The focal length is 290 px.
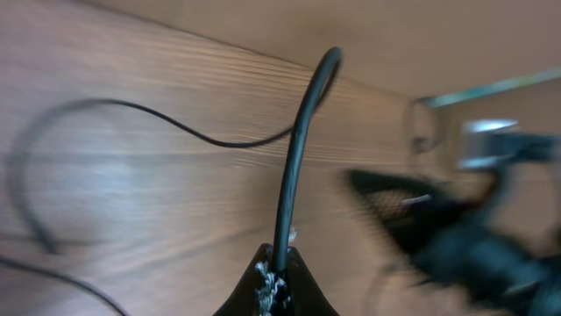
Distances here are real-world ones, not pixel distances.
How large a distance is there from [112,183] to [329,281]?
0.355m

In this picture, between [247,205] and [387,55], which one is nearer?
[247,205]

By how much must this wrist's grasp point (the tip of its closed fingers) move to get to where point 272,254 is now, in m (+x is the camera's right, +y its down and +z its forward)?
(-0.002, -0.005, -0.011)

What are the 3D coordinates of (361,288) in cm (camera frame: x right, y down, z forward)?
(14.6, 23.7, 51.8)

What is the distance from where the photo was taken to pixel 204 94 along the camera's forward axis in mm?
374

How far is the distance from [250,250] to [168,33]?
0.299m

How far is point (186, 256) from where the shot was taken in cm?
33.2

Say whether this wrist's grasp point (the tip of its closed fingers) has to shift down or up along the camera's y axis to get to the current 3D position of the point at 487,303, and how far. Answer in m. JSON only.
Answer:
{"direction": "down", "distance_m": 0.074}

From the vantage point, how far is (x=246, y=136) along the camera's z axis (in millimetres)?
406

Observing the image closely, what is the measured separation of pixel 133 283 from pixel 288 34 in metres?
0.359

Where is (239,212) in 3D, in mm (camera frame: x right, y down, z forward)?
(-56, 73, 383)

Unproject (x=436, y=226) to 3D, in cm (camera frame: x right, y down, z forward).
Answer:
(11.9, 5.2, 21.7)

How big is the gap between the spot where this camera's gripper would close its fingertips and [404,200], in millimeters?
177

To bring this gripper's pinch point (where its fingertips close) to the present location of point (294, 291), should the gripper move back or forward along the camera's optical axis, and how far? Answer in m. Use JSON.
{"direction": "back", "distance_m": 0.032}

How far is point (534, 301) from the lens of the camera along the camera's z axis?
19.6 cm

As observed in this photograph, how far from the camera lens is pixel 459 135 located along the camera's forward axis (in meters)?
0.760

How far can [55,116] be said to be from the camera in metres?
0.273

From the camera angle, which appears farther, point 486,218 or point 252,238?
point 252,238

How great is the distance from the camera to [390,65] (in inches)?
20.65

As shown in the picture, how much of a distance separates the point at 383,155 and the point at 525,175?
351mm

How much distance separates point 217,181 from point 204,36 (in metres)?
0.195

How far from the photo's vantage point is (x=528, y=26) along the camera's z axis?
0.418 metres

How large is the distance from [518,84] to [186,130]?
75.8cm

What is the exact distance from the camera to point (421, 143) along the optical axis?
0.732 meters

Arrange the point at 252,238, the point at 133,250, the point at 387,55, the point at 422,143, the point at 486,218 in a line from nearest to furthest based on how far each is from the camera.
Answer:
the point at 486,218 → the point at 133,250 → the point at 252,238 → the point at 387,55 → the point at 422,143

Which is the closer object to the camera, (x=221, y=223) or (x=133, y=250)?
(x=133, y=250)

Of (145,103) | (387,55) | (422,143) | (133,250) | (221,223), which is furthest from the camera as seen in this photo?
(422,143)
